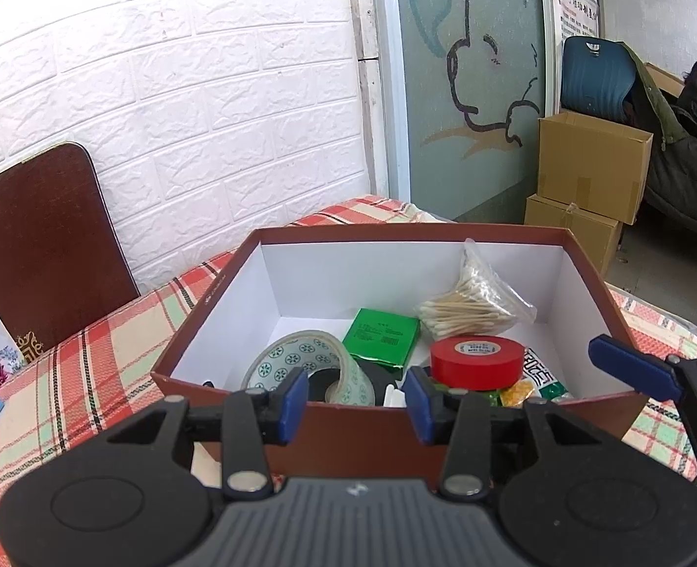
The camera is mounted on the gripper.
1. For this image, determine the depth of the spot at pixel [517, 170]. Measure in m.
Roughly 1.096m
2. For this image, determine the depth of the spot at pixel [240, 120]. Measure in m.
Roughly 0.482m
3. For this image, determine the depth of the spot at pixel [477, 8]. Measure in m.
Roughly 0.689m
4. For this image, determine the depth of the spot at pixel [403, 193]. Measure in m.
Roughly 0.722m
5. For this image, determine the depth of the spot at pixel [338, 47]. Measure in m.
Roughly 0.536m
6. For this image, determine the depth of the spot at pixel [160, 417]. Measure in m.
Roughly 0.083m
